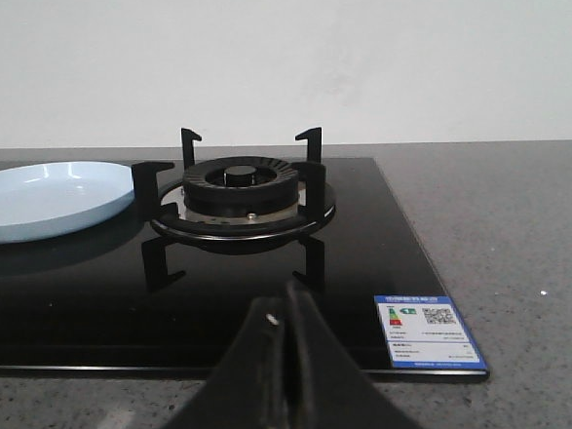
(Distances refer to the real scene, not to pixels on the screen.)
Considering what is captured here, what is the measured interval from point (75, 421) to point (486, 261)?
29.0cm

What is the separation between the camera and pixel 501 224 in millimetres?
429

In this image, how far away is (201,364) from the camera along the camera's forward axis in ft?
0.817

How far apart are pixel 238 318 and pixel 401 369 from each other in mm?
97

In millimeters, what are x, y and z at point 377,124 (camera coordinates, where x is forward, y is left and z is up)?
(715, -136, 134)

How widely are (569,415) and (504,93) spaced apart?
569 millimetres

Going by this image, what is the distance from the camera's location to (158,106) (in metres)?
0.708

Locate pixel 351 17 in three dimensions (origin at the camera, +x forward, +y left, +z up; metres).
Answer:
(0.656, -0.089, 0.270)

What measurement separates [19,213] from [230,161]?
204 millimetres

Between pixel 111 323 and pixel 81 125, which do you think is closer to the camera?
pixel 111 323

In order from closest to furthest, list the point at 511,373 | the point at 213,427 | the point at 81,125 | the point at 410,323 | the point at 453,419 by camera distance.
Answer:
the point at 213,427 < the point at 453,419 < the point at 511,373 < the point at 410,323 < the point at 81,125

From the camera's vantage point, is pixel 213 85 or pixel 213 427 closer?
pixel 213 427

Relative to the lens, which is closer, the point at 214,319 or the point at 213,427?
the point at 213,427

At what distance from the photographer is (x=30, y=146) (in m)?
0.736

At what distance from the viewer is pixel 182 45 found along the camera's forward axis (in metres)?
0.673

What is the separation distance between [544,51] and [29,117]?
0.748 meters

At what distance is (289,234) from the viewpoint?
0.392m

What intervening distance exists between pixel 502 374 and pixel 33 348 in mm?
246

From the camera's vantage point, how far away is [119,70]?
0.689 metres

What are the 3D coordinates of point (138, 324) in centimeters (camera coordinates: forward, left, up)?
(28.2, 8.6, -6.4)

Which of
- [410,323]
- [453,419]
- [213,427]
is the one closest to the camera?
[213,427]

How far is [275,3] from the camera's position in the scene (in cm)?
65.1

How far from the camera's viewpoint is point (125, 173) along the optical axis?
1.667 feet
